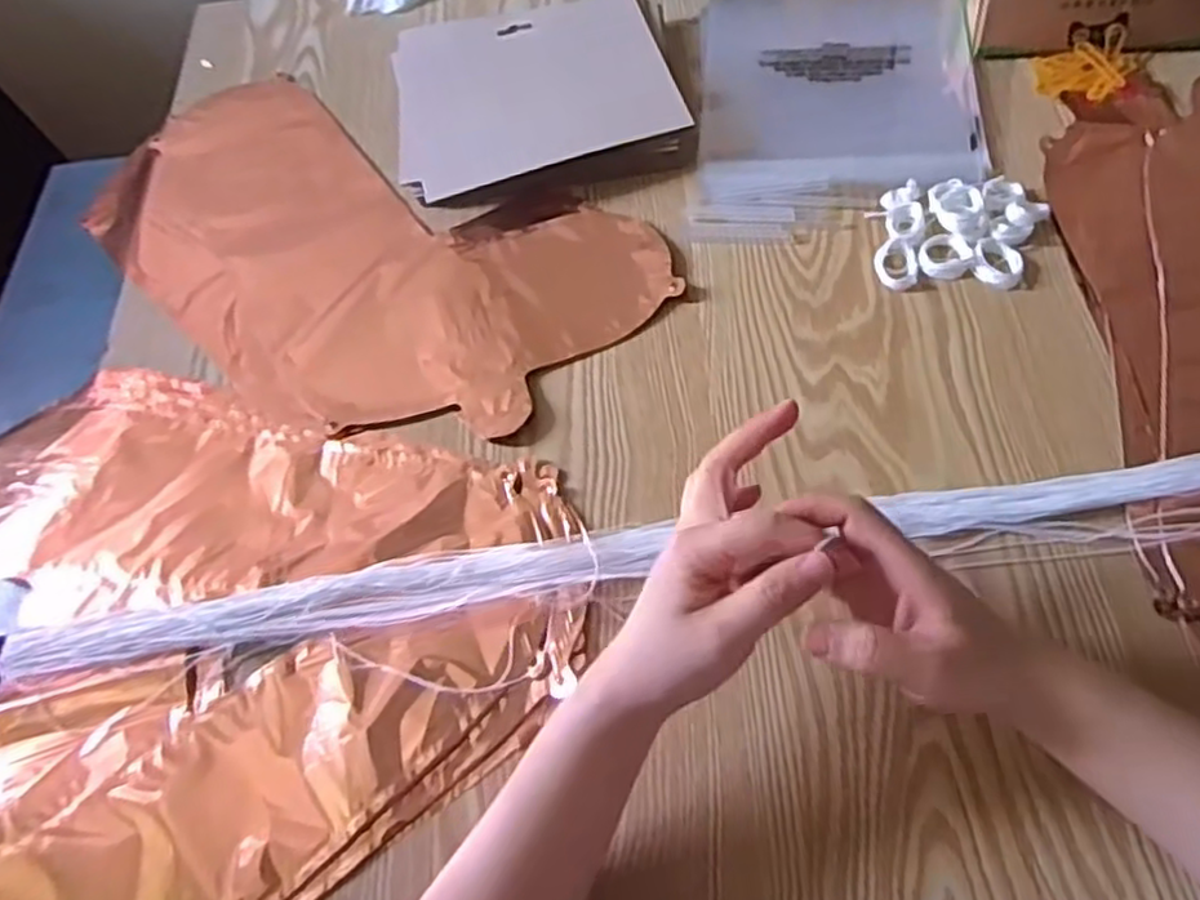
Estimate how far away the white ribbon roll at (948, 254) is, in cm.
55.5
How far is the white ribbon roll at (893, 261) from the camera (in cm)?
55.6
